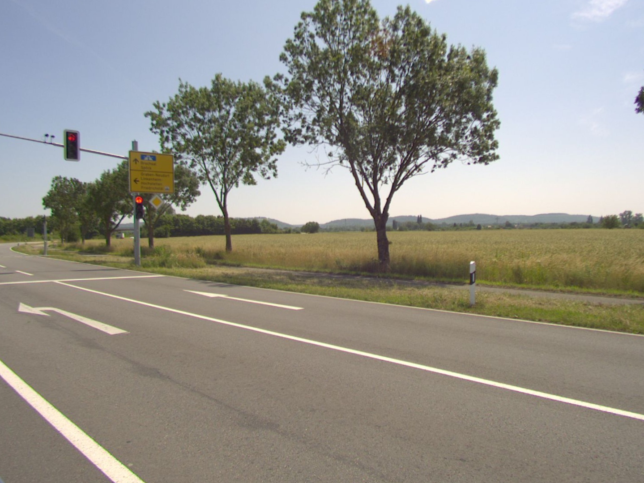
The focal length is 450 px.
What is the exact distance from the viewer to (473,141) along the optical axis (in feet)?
72.5

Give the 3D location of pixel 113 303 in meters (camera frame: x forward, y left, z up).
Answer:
(9.99, 4.67, -1.35)

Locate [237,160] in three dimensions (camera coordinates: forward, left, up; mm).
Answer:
(34928, 6638, 6168)

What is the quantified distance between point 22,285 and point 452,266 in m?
16.4

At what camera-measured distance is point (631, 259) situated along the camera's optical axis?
1895cm

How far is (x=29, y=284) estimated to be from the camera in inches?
557

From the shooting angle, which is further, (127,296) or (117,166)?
(117,166)

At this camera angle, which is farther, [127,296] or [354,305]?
[127,296]

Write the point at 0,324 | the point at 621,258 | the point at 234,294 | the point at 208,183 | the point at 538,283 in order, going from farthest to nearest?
the point at 208,183 > the point at 621,258 > the point at 538,283 > the point at 234,294 > the point at 0,324

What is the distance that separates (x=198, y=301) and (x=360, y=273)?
11.9 meters

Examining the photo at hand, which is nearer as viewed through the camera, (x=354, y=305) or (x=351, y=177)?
(x=354, y=305)

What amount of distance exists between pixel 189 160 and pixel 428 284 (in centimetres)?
2156

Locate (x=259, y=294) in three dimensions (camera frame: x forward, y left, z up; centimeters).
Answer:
(1200, 168, -139)

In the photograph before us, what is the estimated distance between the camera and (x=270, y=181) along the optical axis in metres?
30.1

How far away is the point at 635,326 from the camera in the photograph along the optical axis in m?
7.43

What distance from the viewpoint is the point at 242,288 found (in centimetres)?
1384

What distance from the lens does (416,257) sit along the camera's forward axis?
21.9 m

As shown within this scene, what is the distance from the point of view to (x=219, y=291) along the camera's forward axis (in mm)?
12862

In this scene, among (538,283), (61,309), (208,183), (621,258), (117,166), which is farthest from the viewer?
(117,166)

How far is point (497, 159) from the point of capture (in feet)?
69.6

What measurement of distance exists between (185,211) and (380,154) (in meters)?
29.5

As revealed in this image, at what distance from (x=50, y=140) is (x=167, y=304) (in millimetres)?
14115

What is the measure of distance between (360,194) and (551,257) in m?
8.95
